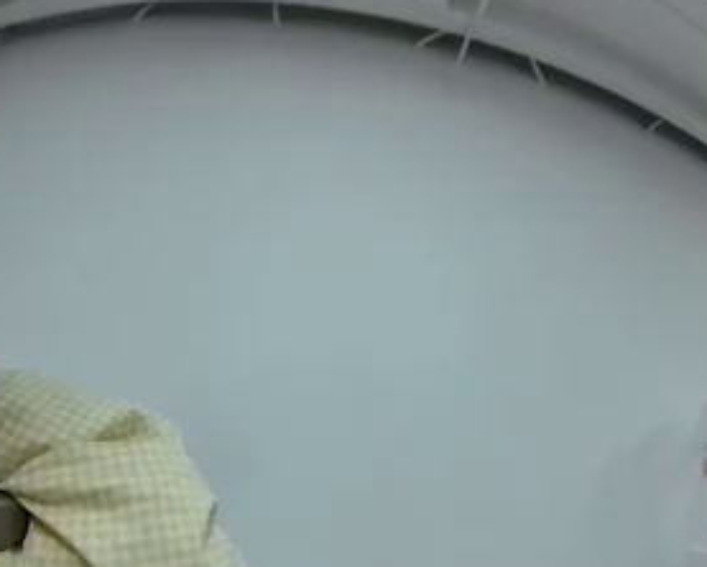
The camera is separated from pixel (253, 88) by 1260 mm.
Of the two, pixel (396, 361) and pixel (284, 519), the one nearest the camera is pixel (284, 519).
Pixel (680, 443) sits 961 mm from the camera.
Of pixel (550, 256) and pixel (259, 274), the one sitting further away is pixel (550, 256).
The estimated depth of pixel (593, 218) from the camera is 1255 mm.
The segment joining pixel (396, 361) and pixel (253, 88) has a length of 991 mm.
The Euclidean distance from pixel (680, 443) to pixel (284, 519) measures 1276 mm.
